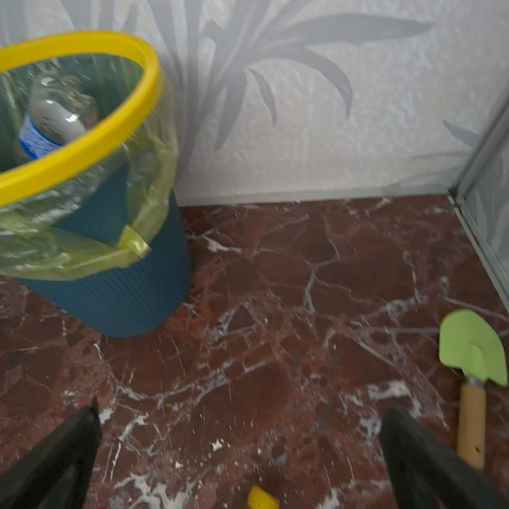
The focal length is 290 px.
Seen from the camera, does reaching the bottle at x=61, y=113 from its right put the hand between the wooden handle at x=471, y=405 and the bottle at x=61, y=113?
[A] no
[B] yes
B

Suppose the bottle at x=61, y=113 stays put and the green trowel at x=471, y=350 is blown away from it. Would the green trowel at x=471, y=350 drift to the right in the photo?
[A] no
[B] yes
B

